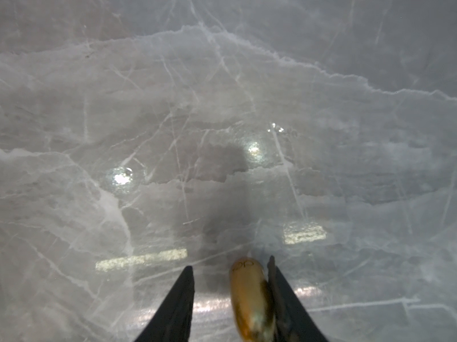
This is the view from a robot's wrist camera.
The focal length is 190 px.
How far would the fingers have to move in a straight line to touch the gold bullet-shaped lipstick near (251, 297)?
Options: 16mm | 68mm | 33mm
16mm
